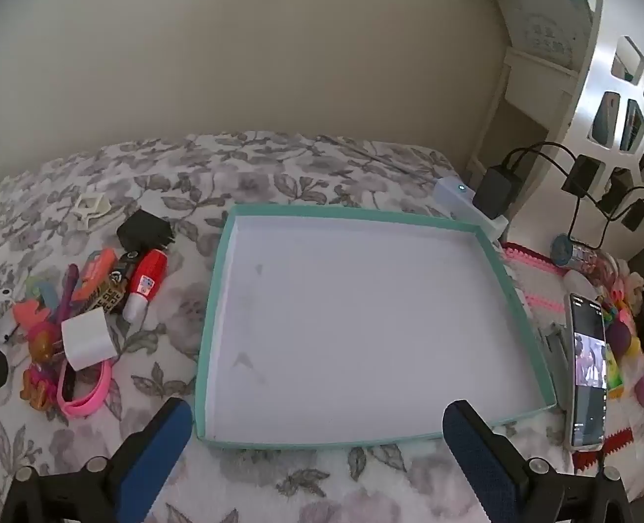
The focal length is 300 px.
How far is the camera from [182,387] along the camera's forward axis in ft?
0.652

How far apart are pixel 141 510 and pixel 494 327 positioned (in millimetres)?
315

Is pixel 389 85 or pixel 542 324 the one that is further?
pixel 389 85

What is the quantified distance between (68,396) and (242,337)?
164mm

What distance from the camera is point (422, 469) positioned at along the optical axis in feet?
0.564

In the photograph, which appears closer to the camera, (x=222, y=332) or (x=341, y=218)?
(x=222, y=332)

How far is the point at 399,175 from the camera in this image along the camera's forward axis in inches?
17.84

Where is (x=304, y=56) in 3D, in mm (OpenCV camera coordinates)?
(-28, -378, 462)

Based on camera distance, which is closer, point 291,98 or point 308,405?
point 308,405

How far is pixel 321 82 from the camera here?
1.632 feet

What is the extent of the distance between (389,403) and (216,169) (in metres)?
0.379

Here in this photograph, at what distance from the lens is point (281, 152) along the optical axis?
1.512 ft

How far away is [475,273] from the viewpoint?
31.9cm

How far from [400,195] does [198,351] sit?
0.327m

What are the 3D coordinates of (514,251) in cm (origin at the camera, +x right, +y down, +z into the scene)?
(27.7, -2.5, 37.7)

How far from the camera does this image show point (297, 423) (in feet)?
0.619

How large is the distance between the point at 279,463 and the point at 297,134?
510 millimetres

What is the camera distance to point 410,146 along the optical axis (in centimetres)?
54.9

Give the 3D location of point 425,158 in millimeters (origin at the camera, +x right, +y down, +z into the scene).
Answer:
(191, -198, 521)

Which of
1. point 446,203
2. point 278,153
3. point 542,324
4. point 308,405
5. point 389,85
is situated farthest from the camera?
point 389,85

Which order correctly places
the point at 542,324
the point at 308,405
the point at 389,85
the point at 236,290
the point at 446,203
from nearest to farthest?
the point at 308,405 < the point at 236,290 < the point at 542,324 < the point at 446,203 < the point at 389,85

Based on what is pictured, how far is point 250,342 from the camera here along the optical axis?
0.756ft

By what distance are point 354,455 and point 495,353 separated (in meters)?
0.167
